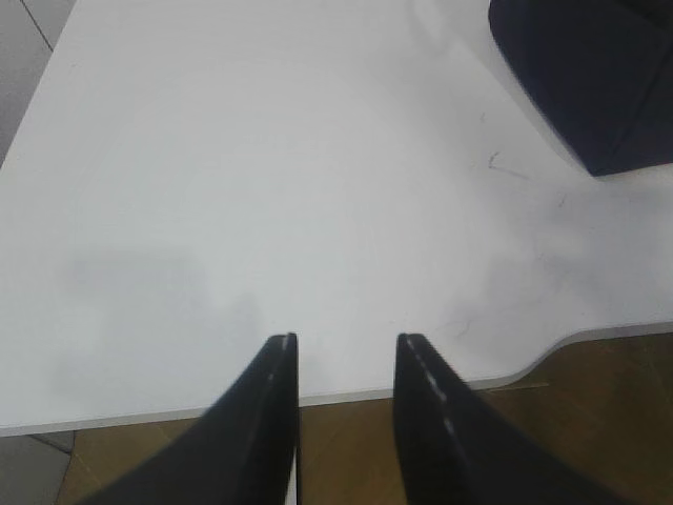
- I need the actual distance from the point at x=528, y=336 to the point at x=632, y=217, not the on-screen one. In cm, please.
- 11.5 cm
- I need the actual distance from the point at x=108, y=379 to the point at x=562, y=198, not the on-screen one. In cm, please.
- 30.4 cm
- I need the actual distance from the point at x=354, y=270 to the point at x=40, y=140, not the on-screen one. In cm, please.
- 29.5 cm
